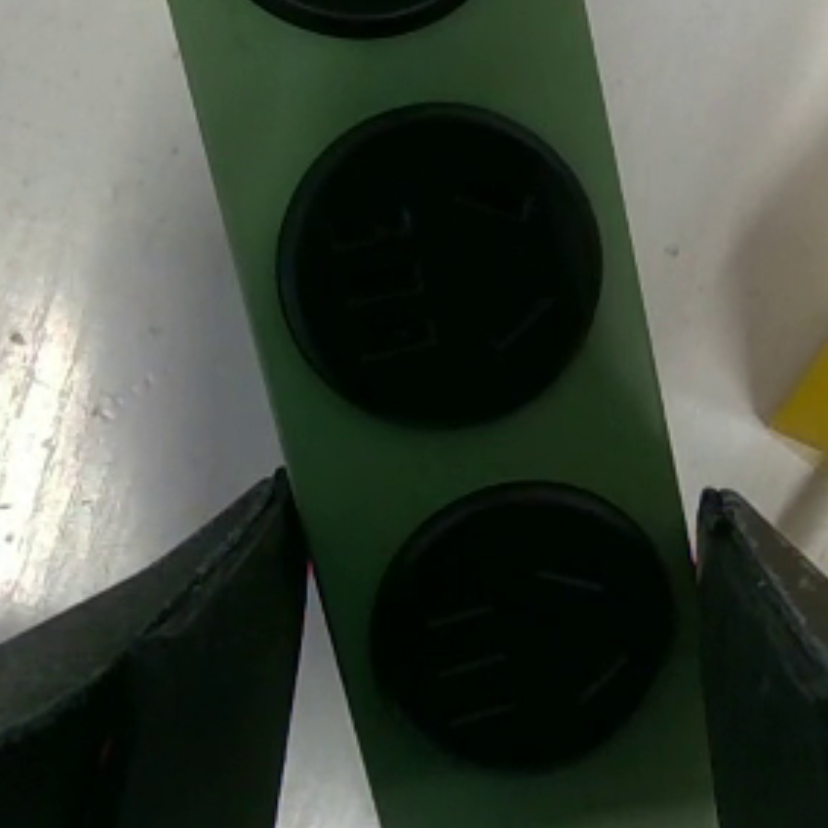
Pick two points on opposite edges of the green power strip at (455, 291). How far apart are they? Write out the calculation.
True size ≈ 4.4 cm
Endpoints: (257, 341), (629, 248)
Apparent size = √((629 - 257)² + (341 - 248)²) = 383 px
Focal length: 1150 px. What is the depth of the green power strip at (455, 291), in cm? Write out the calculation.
Distance from the camera = focal length · true size / apparent size = 1150 · 4.4 / 383 = 13.2 cm
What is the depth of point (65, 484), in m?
0.152
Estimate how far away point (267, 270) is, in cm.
12.8
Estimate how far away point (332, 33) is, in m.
0.124
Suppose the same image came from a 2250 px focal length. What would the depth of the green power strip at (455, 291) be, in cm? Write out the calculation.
Distance from the camera = focal length · true size / apparent size = 2250 · 4.4 / 383 = 25.8 cm
